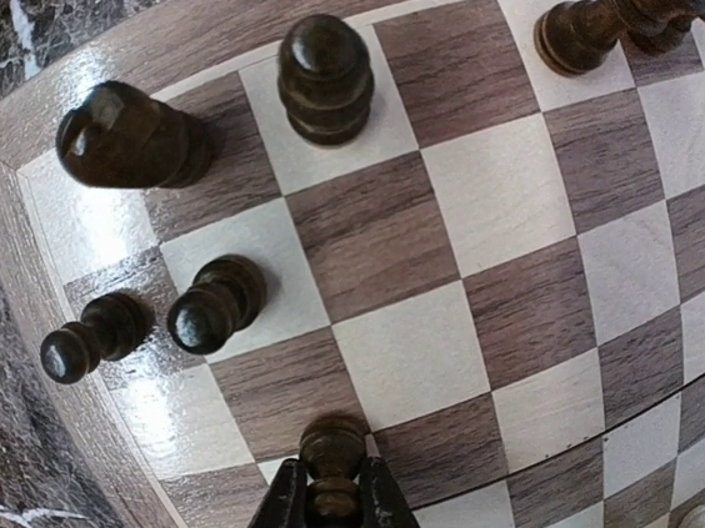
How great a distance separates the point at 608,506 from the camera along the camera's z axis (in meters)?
0.108

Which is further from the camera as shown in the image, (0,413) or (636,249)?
(0,413)

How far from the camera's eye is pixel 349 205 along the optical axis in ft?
0.294

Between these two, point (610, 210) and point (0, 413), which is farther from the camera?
point (0, 413)

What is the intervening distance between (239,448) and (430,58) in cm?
10.3

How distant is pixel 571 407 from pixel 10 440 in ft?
0.664

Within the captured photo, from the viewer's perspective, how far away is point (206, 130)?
8.5 cm

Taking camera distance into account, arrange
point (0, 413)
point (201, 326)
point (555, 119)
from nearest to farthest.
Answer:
1. point (201, 326)
2. point (555, 119)
3. point (0, 413)

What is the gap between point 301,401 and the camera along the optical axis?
97 mm

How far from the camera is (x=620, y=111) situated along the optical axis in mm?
87

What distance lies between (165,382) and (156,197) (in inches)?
1.76

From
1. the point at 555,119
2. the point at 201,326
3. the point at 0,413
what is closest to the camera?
the point at 201,326

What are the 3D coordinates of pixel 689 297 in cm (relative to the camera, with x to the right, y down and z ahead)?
(9.6, 1.0, 9.6)

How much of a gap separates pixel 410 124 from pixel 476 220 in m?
0.025

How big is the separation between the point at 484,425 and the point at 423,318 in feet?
0.110

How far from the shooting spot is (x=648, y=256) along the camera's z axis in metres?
0.094

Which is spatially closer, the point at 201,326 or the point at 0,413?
the point at 201,326

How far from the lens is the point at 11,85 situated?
0.338 ft

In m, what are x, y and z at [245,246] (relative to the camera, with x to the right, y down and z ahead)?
(-0.023, -0.004, 0.090)

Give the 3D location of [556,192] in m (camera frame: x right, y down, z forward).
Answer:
(0.047, -0.016, 0.090)

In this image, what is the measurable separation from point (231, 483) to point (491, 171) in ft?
0.331

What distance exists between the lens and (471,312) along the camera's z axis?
0.094 metres

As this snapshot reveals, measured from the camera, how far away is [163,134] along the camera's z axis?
6.1 centimetres
